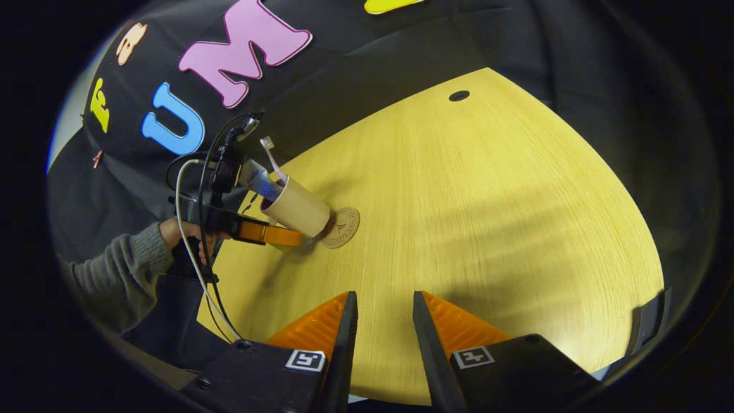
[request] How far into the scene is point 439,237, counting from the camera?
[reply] 10.2 in.
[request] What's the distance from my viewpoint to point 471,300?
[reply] 7.4 in.
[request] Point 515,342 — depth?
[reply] 2.5 in.
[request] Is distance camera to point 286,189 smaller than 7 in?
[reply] No.
